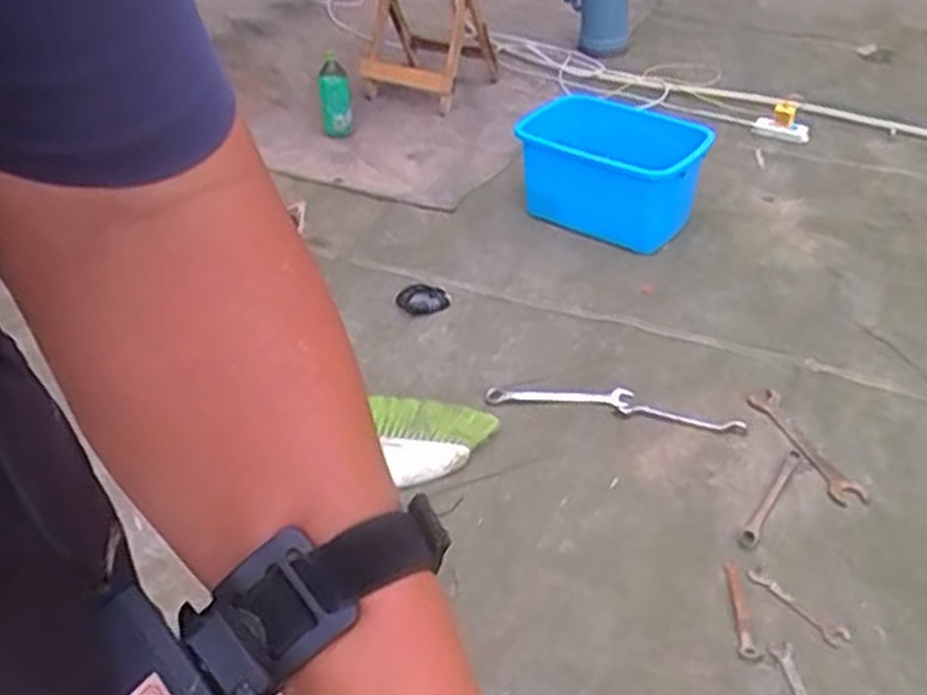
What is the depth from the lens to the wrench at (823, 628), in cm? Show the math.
Edges: (746, 574), (849, 642)
Physical size across the view ~ 16.7 cm
Size in the image = sqrt((849 - 746)**2 + (642 - 574)**2) = 123 px
Focal length ~ 870 px
Depth = focal length * physical size / size in the image = 870 * 16.7 / 123 = 118.1 cm
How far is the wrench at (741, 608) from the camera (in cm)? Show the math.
Edges: (725, 564), (752, 662)
Physical size across the view ~ 13.7 cm
Size in the image = sqrt((752 - 725)**2 + (662 - 564)**2) = 102 px
Depth = focal length * physical size / size in the image = 870 * 13.7 / 102 = 116.9 cm
